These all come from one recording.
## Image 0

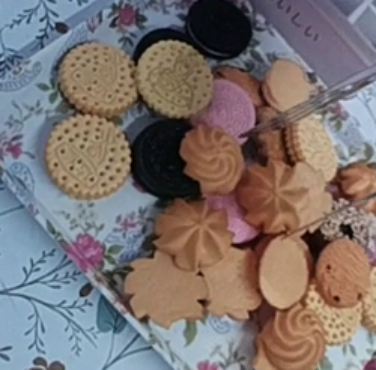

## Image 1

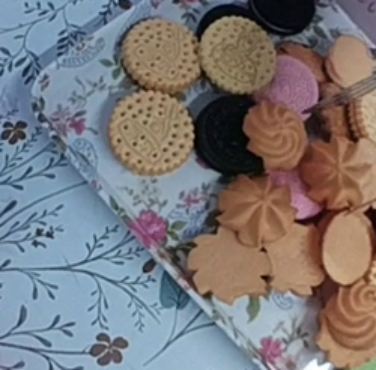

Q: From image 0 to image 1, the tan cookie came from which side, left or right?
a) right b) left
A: b)
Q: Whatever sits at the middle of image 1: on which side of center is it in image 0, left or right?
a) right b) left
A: b)
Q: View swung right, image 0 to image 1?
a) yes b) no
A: b)
